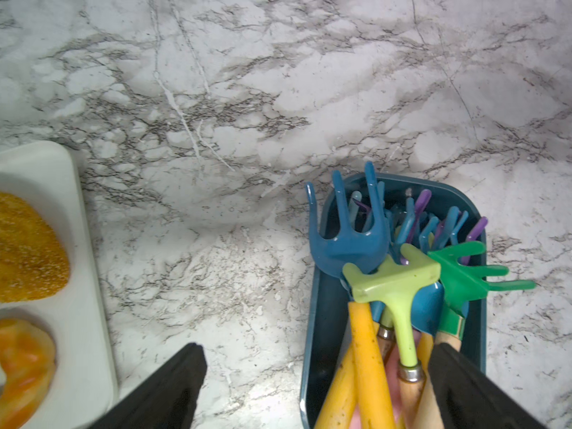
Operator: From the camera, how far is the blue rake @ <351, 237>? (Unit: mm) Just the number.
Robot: 204
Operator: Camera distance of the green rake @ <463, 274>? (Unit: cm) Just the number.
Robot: 17.7
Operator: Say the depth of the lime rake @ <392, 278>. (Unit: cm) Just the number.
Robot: 17.3
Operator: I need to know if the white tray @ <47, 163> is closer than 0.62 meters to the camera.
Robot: yes
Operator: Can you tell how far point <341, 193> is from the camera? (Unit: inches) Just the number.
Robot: 8.4
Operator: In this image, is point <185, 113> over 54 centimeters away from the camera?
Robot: no
